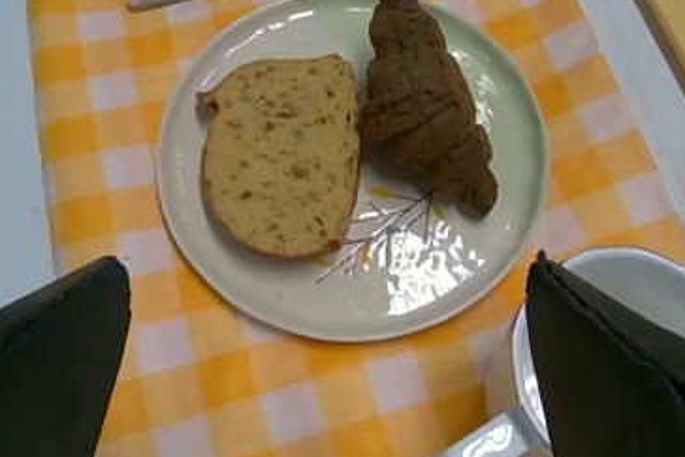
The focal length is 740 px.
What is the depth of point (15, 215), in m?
0.396
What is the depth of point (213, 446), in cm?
33.7
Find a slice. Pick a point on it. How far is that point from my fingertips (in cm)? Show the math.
Where the fingertips would meet: at (326, 277), depth ~ 14.9 cm
Slice: at (285, 157), depth ~ 37.1 cm
Ahead = object depth - fingertip depth = 37.1 - 14.9 = 22.2 cm
Right of the fingertips ~ -3.0 cm
Down from the fingertips ~ -3.6 cm
Straight-line distance = sqrt(ahead**2 + right**2 + down**2) = sqrt(22.2**2 + (-3.0)**2 + (-3.6)**2) = 22.7 cm
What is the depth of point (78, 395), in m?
0.120
